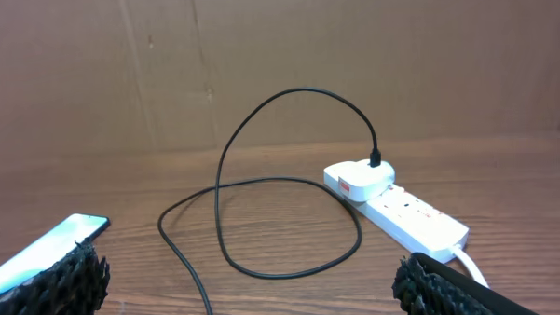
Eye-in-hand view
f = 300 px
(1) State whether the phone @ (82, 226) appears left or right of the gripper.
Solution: left
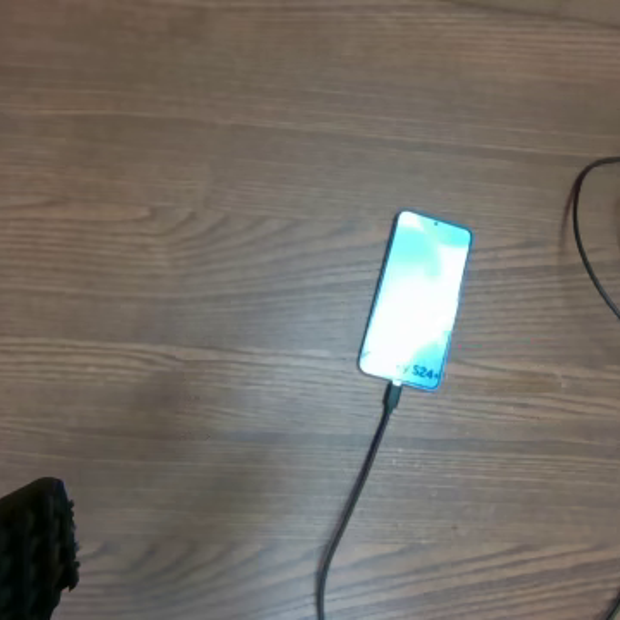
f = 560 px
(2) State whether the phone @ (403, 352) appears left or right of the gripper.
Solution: right
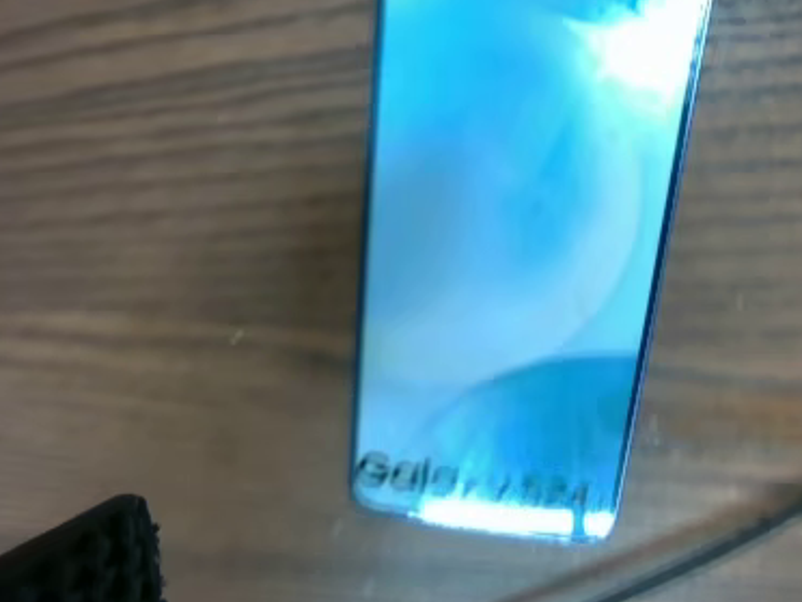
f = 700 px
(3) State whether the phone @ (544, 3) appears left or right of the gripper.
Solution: right
